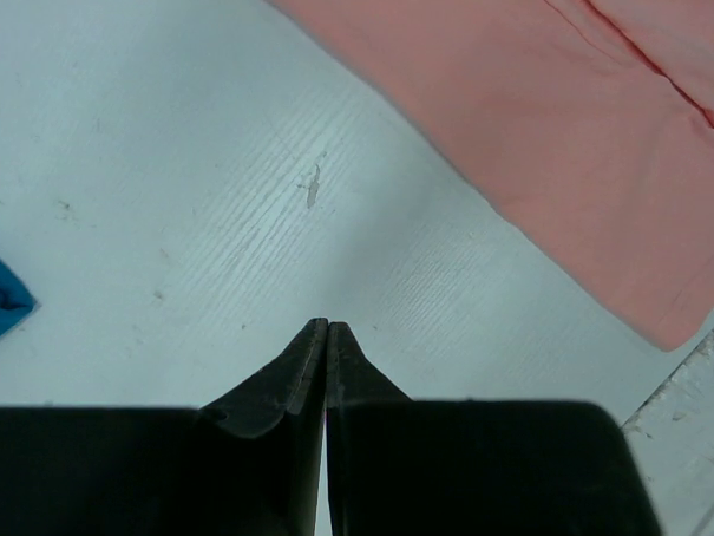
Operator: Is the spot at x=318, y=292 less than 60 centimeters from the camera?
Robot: yes
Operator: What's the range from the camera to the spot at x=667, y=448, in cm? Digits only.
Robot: 34.7
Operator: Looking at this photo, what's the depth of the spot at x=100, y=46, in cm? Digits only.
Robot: 29.5
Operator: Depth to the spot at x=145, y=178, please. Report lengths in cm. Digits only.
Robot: 30.7
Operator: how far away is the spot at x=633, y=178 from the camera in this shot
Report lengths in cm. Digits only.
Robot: 31.6
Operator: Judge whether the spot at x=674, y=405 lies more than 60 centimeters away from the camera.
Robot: no
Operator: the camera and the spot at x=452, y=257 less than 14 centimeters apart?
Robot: no
